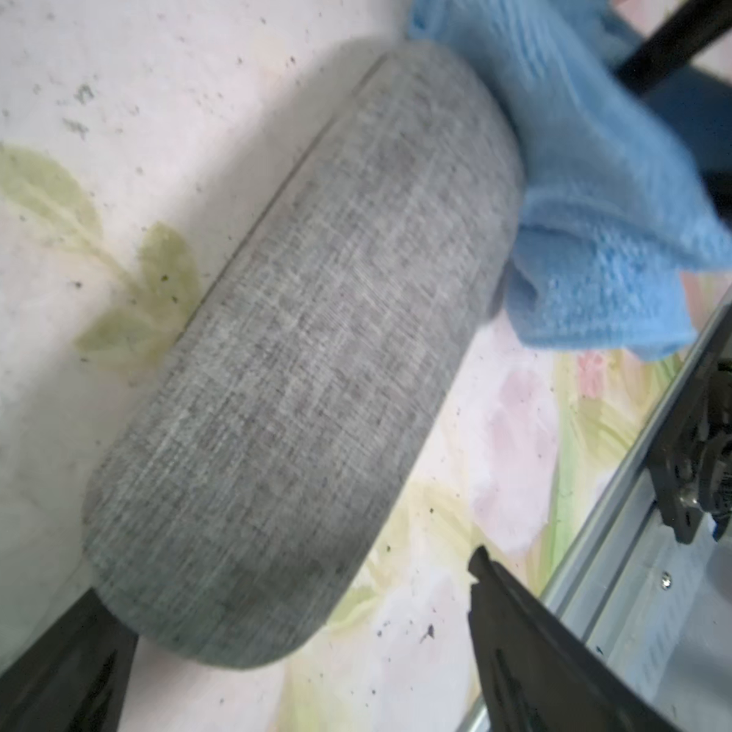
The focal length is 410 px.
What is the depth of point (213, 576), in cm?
7.6
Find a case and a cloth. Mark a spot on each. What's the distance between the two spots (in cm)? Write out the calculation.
Case: pixel (297, 379), depth ~ 8.4 cm
Cloth: pixel (615, 221), depth ~ 11.6 cm
Offset across the image ~ 9.8 cm
Depth offset = 11.6 - 8.4 = 3.2 cm
Distance = sqrt(offset across the image**2 + depth offset**2) = sqrt(9.8**2 + 3.2**2) = 10.3 cm
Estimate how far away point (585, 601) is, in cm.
21.6
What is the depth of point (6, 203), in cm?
8.7
